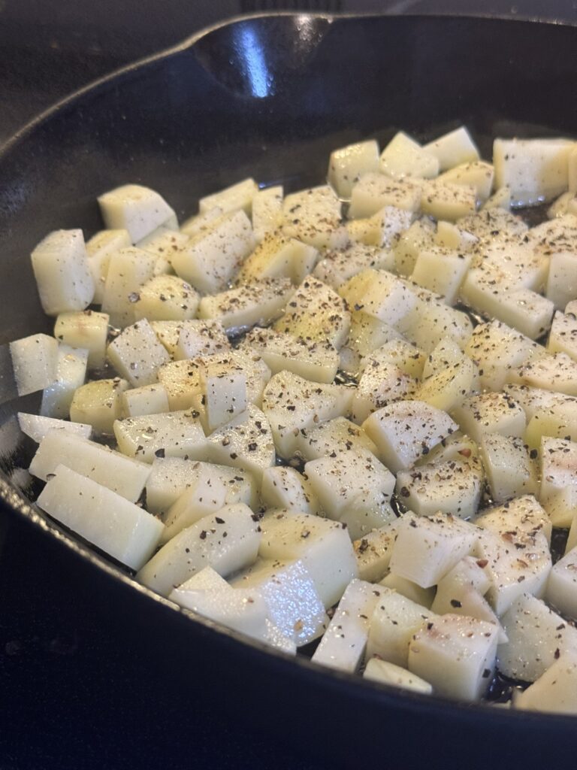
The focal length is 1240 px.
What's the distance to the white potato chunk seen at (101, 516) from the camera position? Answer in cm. Somewhere near 34.9 centimetres.
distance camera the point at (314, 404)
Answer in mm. Approximately 399 millimetres.
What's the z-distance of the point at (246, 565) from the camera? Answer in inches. It's about 13.9 inches away.
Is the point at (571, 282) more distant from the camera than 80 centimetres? no
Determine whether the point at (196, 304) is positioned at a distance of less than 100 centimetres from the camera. yes
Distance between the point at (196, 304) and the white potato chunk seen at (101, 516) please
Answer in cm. It's about 12.0 centimetres.
